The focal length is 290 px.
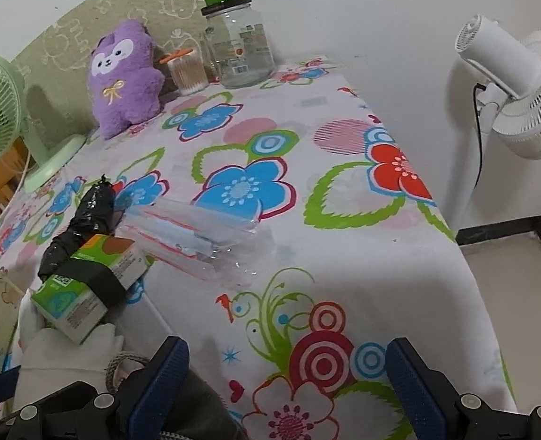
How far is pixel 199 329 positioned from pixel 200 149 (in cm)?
19.5

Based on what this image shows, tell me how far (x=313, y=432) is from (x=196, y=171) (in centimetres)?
22.2

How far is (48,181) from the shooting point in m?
0.430

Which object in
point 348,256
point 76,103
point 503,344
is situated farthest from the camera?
point 503,344

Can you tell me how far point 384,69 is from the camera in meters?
0.511

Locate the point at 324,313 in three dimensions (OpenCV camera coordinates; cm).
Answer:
(2.5, 4.4, 13.0)

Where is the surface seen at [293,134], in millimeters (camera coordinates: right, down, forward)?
(20, -78, 258)

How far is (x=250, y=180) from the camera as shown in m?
0.221

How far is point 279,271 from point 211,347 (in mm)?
54

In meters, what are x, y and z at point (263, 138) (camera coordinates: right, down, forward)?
(-0.007, -0.077, 0.266)

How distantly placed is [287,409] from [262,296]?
5.9cm

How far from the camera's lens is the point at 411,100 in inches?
21.82

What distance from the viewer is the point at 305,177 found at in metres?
0.208

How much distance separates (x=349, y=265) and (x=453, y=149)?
685mm

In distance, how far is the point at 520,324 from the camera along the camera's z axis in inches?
26.02

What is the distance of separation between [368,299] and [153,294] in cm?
12.5

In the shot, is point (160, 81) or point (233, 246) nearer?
point (233, 246)

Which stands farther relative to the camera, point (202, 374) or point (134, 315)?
point (134, 315)

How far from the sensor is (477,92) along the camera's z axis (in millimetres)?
389

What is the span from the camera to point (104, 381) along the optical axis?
0.364 ft

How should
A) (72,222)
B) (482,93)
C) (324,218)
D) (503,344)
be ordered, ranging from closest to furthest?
(324,218), (72,222), (482,93), (503,344)

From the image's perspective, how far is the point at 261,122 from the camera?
11.54 inches

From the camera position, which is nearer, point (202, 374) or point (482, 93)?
point (202, 374)
